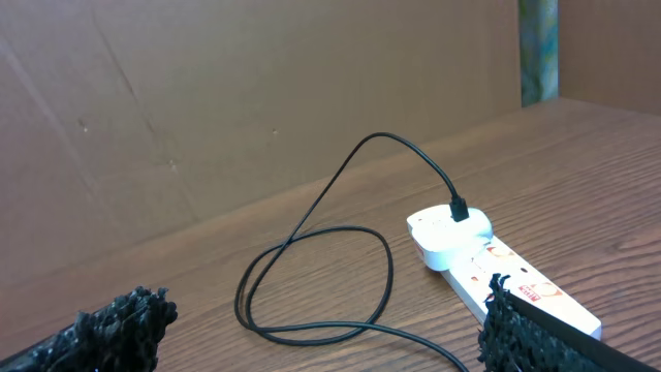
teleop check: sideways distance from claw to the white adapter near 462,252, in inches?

4.7 inches to the right.

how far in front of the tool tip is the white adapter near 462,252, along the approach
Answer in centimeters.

17.5 centimeters.

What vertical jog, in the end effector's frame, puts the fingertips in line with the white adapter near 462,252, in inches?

4.2 inches down.

